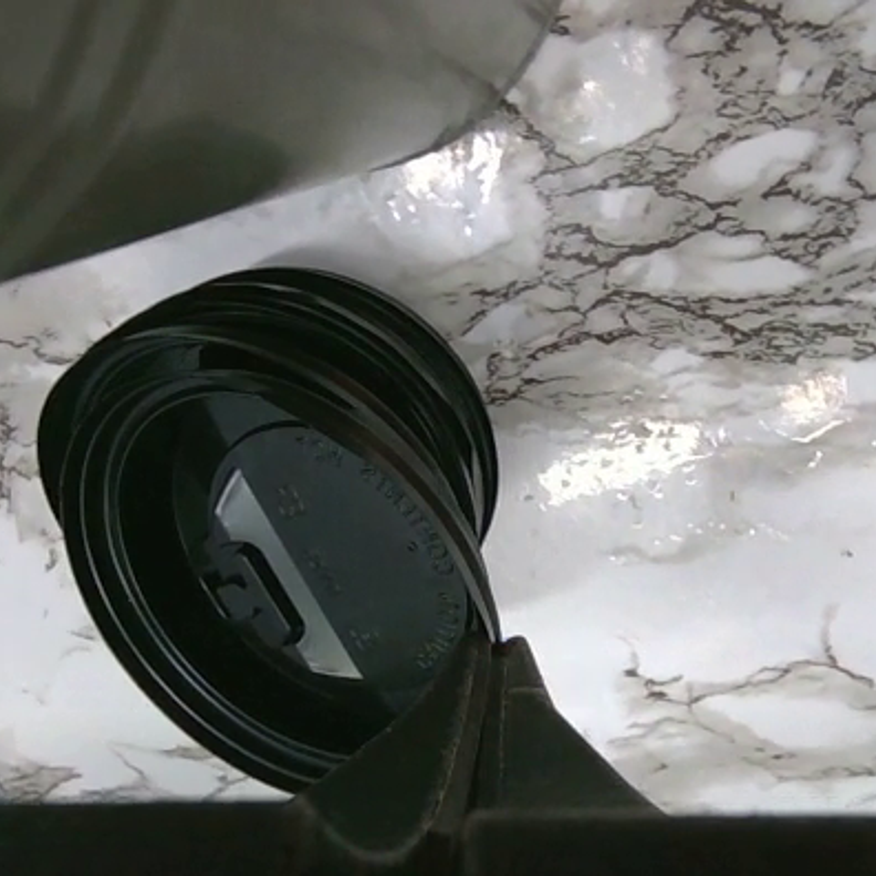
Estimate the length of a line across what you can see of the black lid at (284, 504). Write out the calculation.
Physical size ≈ 10.0 cm
Endpoints: (104, 636), (465, 372)
Size in pixels = √((465 − 104)² + (636 − 372)²) = 447 px
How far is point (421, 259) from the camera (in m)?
0.198
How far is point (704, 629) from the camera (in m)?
0.232
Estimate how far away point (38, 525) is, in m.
0.256
